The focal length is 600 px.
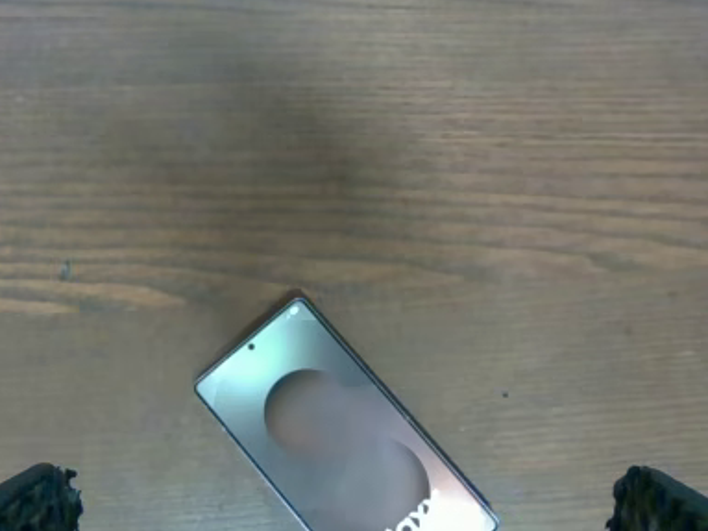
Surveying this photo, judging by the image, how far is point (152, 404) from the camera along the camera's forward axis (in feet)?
1.042

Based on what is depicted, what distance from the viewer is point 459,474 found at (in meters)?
0.319

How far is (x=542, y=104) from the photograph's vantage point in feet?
1.292

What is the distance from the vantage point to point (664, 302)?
1.181 feet

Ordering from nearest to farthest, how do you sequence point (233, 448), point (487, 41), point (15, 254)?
point (233, 448), point (15, 254), point (487, 41)

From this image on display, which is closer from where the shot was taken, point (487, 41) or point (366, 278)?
point (366, 278)

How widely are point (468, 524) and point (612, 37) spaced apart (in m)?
0.330

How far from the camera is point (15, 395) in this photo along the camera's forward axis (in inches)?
12.32

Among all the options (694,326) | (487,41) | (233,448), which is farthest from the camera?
(487,41)

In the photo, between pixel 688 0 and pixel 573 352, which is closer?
pixel 573 352

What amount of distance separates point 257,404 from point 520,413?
14.5 centimetres

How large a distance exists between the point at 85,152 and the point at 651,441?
367 mm

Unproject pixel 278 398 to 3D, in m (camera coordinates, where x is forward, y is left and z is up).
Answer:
(0.315, 0.040, -0.071)

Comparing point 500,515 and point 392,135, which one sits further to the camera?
point 392,135

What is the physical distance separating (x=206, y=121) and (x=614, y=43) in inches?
10.95

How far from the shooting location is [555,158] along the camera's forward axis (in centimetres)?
38.3

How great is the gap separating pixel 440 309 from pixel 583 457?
0.371ft

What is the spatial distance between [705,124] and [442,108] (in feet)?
0.581

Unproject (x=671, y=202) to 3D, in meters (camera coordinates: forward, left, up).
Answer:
(0.381, -0.201, 0.039)

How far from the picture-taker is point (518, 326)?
1.141ft

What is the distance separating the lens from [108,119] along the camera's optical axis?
365 millimetres

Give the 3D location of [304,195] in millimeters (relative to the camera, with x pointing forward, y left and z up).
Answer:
(361, 30, 41)

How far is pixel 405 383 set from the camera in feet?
1.090
